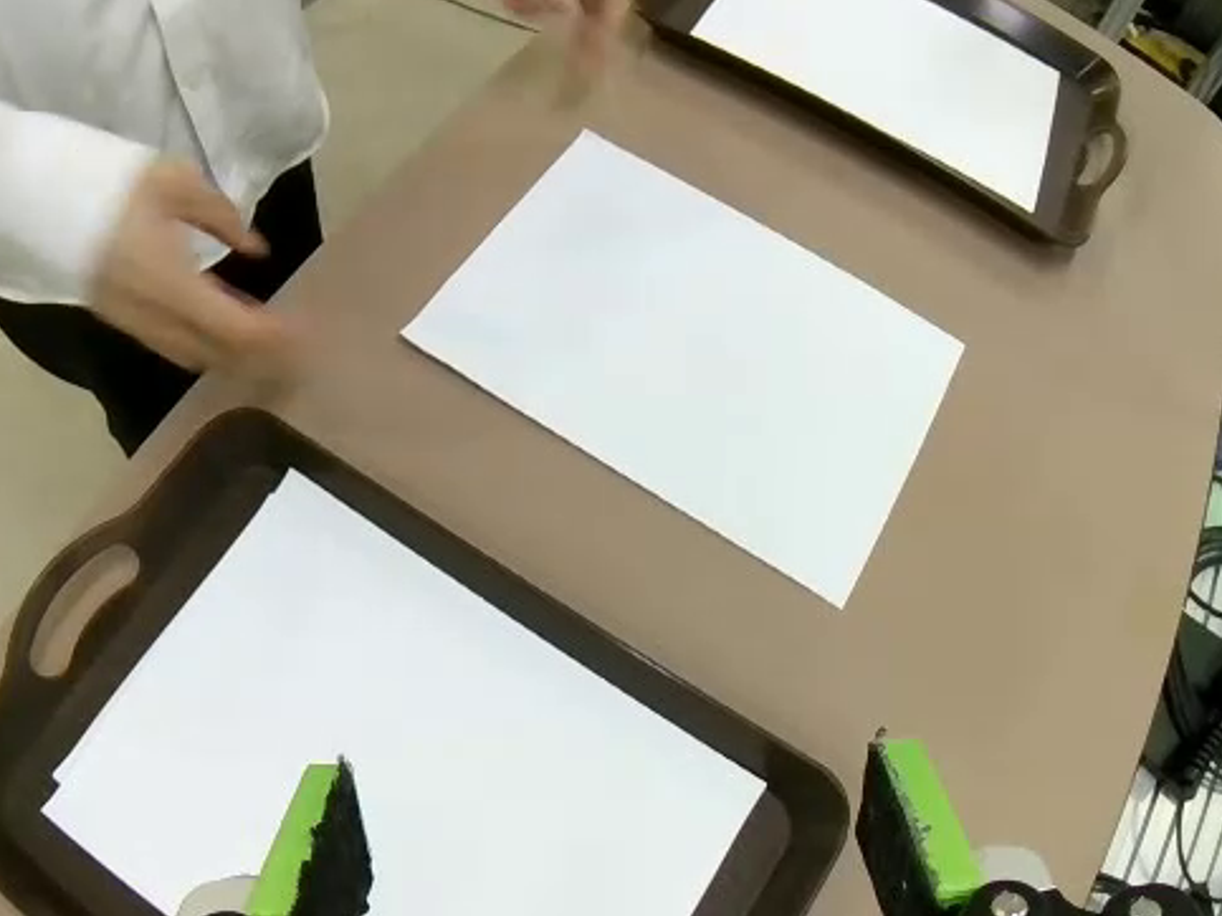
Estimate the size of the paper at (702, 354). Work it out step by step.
Actual size ≈ 29.4 cm
Edges: (496, 230), (905, 477)
Size in the image = √((905 - 496)² + (477 - 230)²) = 478 px
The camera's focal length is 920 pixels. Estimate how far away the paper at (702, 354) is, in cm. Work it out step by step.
Depth = focal length · actual size / size in the image = 920 · 29.4 / 478 = 56.6 cm
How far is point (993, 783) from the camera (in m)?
0.450
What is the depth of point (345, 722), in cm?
43.2
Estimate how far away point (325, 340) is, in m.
0.519
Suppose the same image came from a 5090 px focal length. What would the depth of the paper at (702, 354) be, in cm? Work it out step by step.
Depth = focal length · actual size / size in the image = 5090 · 29.4 / 478 = 313.1 cm
